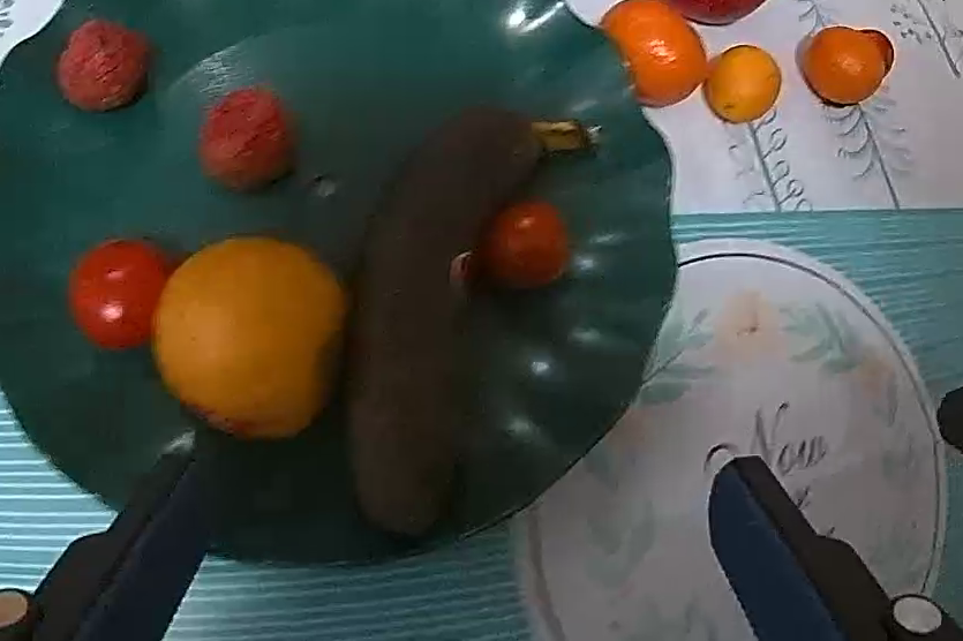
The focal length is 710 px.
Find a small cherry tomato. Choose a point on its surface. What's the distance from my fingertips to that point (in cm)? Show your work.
Where the fingertips would meet: at (452, 462), depth ≈ 13.1 cm
Small cherry tomato: at (524, 247), depth ≈ 21.9 cm
Forward = object depth - fingertip depth = 21.9 - 13.1 = 8.8 cm
Right of the fingertips ≈ 2.2 cm
Down from the fingertips ≈ -4.4 cm
Distance = √(forward² + right² + down²) = √(8.8² + 2.2² + (-4.4)²) = 10.1 cm
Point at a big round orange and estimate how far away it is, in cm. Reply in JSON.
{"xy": [664, 54], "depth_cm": 24.9}
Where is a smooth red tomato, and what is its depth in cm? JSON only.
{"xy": [113, 288], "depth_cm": 18.4}
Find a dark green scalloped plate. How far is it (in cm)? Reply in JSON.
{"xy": [383, 23], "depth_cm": 26.2}
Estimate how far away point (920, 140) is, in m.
0.318
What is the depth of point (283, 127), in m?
0.212
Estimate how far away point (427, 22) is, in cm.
26.4
